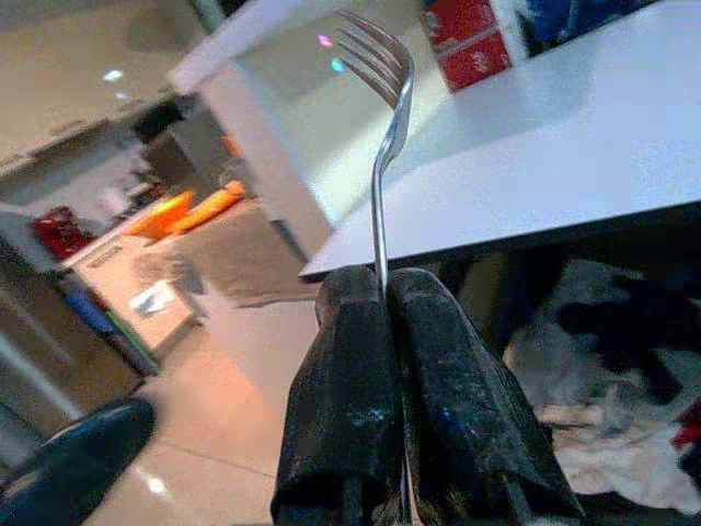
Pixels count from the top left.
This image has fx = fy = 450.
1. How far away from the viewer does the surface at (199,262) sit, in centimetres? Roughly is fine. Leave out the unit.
96
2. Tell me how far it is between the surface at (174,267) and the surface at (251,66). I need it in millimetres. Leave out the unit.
567
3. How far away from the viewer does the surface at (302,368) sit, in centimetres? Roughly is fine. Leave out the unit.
7
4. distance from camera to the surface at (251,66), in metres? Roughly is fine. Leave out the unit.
0.60
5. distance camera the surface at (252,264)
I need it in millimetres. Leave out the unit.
880
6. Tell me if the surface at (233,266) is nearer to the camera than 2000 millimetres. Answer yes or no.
yes
